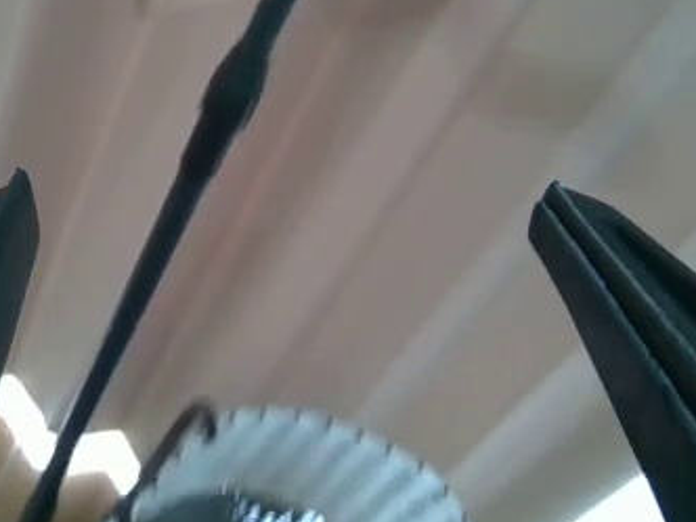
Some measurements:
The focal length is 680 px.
Which of these two is further from the camera: point <367, 13>, point <107, 258>? Answer: point <107, 258>
Ranking point <585, 455> and point <135, 49> by distance from the camera, which comes out farther? Answer: point <585, 455>
Can you tell me whether point <139, 164> or point <55, 13> is closer to the camera? Answer: point <55, 13>
